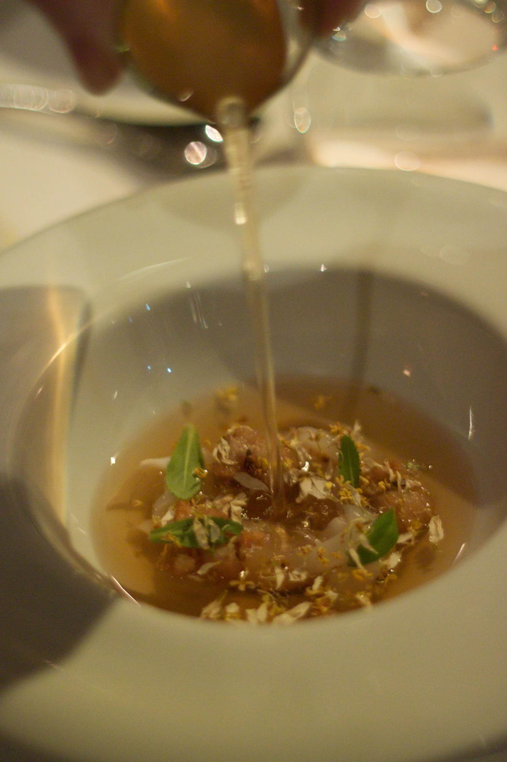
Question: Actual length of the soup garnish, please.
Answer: 0.077m

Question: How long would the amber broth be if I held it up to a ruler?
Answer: 0.103m

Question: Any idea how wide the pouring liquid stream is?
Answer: 0.005m

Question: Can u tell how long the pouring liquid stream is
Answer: 0.112m

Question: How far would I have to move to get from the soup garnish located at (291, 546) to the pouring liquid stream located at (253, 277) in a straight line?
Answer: 0.073m

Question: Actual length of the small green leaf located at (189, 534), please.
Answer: 0.023m

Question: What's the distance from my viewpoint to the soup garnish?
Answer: 0.253m

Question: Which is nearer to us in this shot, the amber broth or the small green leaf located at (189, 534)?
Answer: the small green leaf

